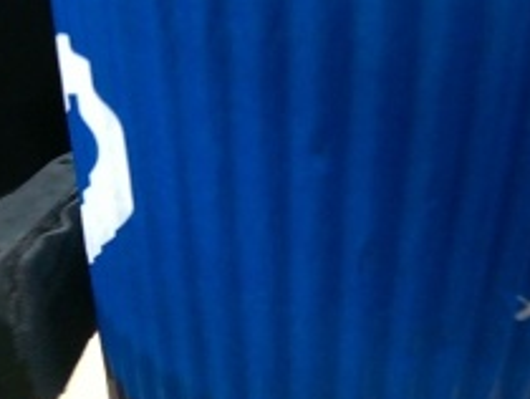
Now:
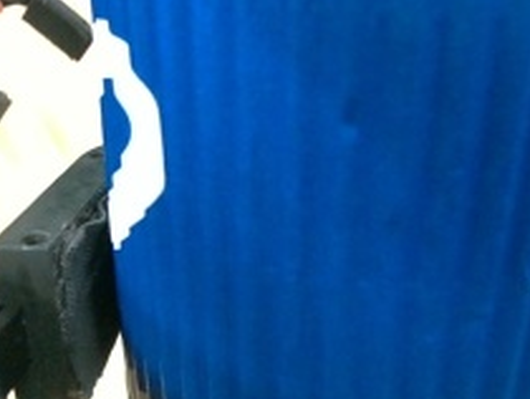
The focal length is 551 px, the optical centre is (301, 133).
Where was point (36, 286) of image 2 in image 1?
moved
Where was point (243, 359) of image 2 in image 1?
moved
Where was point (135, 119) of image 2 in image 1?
moved
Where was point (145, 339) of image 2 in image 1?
on the gripper
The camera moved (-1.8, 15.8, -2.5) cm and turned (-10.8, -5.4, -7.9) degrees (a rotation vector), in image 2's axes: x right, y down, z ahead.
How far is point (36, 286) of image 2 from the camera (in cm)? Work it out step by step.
Same point in image 1: it moved, so can't triangulate
Estimated depth ≈ 6.4 cm
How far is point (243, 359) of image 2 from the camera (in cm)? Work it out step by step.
Same point in image 1: it moved, so can't triangulate
Estimated depth ≈ 5.7 cm
